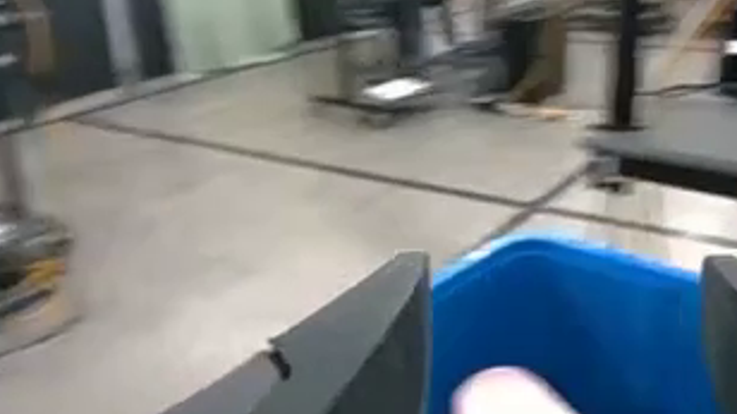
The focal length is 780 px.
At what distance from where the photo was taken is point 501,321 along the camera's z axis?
0.68 metres

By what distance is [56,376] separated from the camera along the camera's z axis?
293.5cm

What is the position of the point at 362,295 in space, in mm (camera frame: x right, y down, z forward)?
(0, 10, 92)

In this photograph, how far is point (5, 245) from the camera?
3.62 m

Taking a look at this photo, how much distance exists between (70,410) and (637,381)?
2414mm

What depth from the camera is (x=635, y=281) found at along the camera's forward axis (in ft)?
2.10

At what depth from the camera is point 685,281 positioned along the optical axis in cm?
60.8

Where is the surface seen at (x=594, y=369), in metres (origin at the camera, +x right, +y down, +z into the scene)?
(0.208, 0.149, 0.698)

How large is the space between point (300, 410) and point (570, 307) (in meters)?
0.66

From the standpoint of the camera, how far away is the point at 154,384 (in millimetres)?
2810

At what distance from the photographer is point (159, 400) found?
2.71 m

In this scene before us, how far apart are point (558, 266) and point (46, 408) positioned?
245.5 centimetres

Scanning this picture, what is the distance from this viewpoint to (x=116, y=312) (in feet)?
10.89

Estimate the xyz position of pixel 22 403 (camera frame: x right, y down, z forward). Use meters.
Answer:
(-1.111, 0.635, 2.801)

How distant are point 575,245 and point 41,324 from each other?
9.908 feet

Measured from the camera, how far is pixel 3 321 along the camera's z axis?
333.4cm
